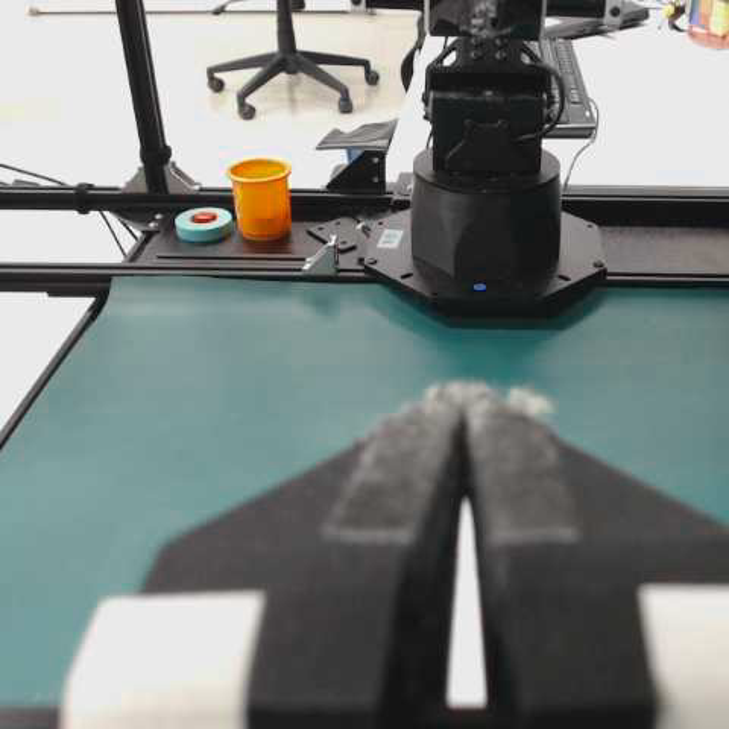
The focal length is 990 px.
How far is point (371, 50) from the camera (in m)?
4.068
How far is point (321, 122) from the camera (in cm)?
339.2
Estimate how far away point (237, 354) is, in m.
0.717
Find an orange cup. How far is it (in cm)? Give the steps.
Pixel: (261, 193)
Edge pixels: (234, 199), (289, 199)
Apparent size = 289 - 234 = 55 px
Real size: about 4.8 cm
Distance = focal length * real size / apparent size = 990 * 4.8 / 55 = 86.4 cm
